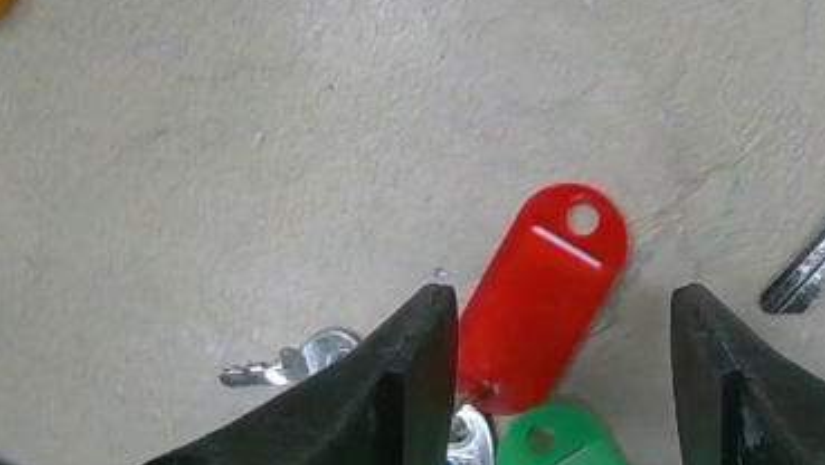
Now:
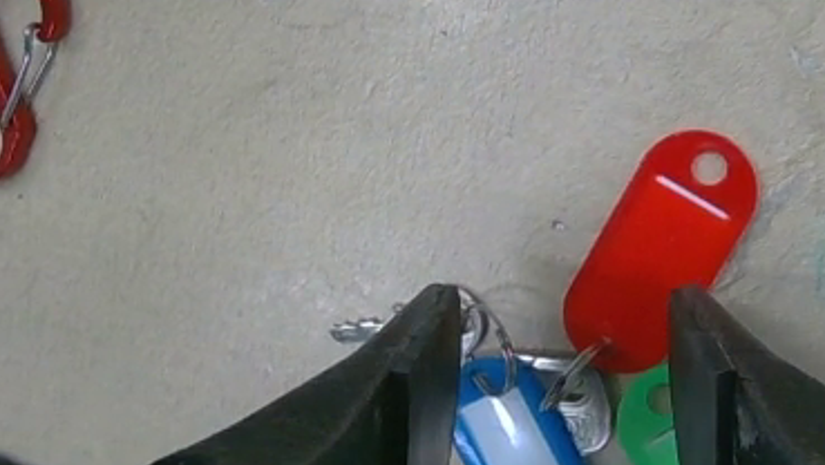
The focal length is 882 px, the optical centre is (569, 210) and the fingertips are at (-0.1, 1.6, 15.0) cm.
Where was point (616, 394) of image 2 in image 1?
[497, 435]
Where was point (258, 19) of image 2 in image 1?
[148, 69]
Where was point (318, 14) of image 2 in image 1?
[208, 66]
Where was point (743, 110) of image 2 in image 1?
[614, 165]
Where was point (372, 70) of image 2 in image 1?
[261, 121]
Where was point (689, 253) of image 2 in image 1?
[564, 300]
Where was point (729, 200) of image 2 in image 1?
[602, 249]
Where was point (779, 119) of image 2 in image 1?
[647, 173]
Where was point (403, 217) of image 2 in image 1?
[291, 264]
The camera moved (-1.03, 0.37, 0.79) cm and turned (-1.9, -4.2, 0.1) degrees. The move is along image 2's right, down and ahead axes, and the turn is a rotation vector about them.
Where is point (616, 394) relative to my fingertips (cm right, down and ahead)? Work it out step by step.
Same point in image 1: (497, 435)
Lens distortion: small
With the camera's turn undone = (497, 435) rotated by (1.9, 4.2, -0.1) degrees = (562, 403)
Shift in x = 562 - 616 = -54 px
Pixels from centre = 562 - 569 = -7 px
Depth = (focal length * move right - pixels from centre * move ahead) / shift = (882 * (-1.03) - (-7) * 0.79) / (-54) = (-908.46 - (-5.53)) / (-54) = -902.93 / (-54) = 16.7 cm
Right of the camera = (x - centre x) * depth / focal length = (616 - 569) * 16.7 / 882 = 0.9 cm
Down from the camera = (y - centre y) * depth / focal length = (394 - 210) * 16.7 / 882 = 3.5 cm
Offset = (right, down, depth) - fingertips = (0.9, 3.5, 16.7) - (-0.1, 1.6, 15.0) = (1.0, 1.9, 1.7) cm
If I closed now, would that point be between the fingertips? no
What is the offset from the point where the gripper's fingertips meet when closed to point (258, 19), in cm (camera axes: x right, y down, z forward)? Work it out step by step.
Same point in image 1: (148, 69)
Lens distortion: small
With the camera's turn undone = (148, 69) rotated by (1.9, 4.2, -0.1) degrees = (222, 44)
Shift in x = 222 - 258 = -36 px
Pixels from centre = 222 - 569 = -347 px
Depth = (focal length * move right - pixels from centre * move ahead) / shift = (882 * (-1.03) - (-347) * 0.79) / (-36) = (-908.46 - (-274.13)) / (-36) = -634.33 / (-36) = 17.6 cm
Right of the camera = (x - centre x) * depth / focal length = (258 - 569) * 17.6 / 882 = -6.2 cm
Down from the camera = (y - centre y) * depth / focal length = (19 - 210) * 17.6 / 882 = -3.8 cm
Offset = (right, down, depth) - fingertips = (-6.2, -3.8, 17.6) - (-0.1, 1.6, 15.0) = (-6.1, -5.4, 2.6) cm
If I closed now, would that point be between the fingertips? no
